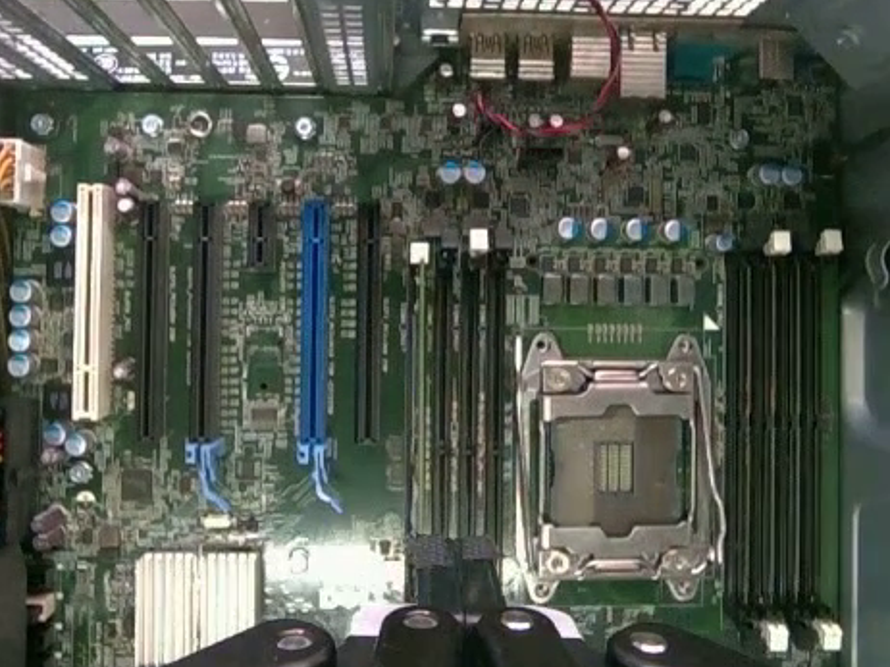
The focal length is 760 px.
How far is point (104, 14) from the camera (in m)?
0.217
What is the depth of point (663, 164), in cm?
30.1
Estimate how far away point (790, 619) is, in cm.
28.7
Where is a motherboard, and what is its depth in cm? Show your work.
Location: (324, 330)
Opposite edges: (16, 390), (837, 365)
Apparent span = √((837 − 16)² + (390 − 365)²) = 821 px
Actual span ≈ 32.1 cm
Depth = focal length × actual span ÷ apparent span = 760 × 32.1 ÷ 821 = 29.7 cm
